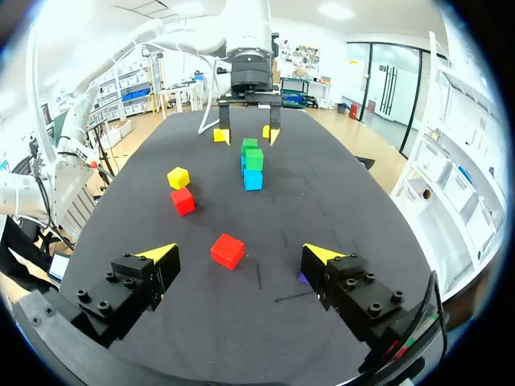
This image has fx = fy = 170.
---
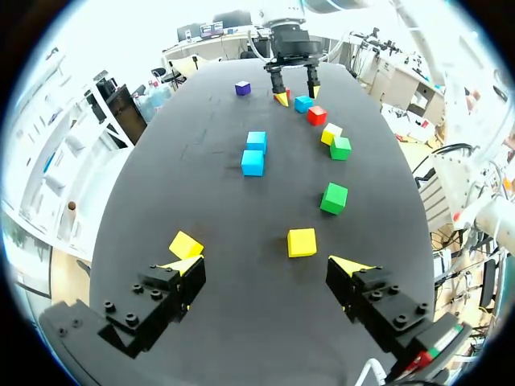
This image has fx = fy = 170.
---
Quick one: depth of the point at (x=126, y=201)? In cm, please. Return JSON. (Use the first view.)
{"answer_cm": 28.2}

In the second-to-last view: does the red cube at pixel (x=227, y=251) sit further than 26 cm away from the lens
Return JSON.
{"answer": false}

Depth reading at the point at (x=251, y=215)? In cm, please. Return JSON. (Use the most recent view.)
{"answer_cm": 24.1}

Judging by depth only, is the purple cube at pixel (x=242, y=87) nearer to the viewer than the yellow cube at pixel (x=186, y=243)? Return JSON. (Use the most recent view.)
{"answer": false}

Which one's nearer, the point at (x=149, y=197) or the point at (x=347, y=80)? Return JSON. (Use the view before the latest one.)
{"answer": "point at (x=149, y=197)"}

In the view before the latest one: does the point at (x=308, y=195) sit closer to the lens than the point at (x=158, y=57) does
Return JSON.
{"answer": true}

